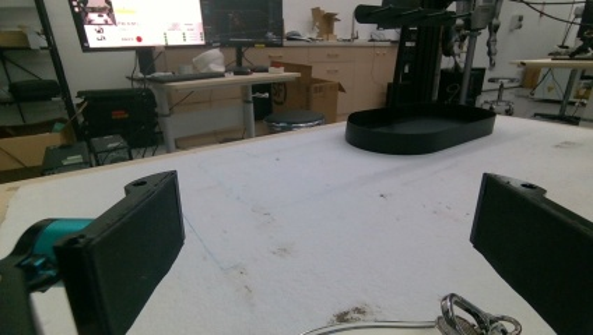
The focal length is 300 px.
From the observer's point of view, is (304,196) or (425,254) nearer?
(425,254)

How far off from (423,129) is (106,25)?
1.49 metres

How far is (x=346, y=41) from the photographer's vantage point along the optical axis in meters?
2.94

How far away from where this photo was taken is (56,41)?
2.30 meters

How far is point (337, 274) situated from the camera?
0.20 m

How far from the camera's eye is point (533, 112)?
9.872 feet

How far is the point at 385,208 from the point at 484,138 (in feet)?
1.02

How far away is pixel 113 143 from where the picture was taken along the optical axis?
1.58 m

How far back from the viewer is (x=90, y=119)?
2.23 metres

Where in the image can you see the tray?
(420, 129)

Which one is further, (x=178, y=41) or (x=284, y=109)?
(x=284, y=109)

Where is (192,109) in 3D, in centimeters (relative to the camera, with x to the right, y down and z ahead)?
(-64.8, -36.2, 188.4)

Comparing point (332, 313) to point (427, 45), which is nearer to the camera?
point (332, 313)

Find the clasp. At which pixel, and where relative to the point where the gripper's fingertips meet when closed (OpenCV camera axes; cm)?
(474,321), offset (8.5, 7.5, 4.7)

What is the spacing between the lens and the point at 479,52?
11.192 feet

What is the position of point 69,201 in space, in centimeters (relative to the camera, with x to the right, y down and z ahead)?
(-22.4, 3.4, 29.7)

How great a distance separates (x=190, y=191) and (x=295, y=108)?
6.834 feet

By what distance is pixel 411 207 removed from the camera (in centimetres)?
27.9

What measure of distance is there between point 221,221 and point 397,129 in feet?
1.29
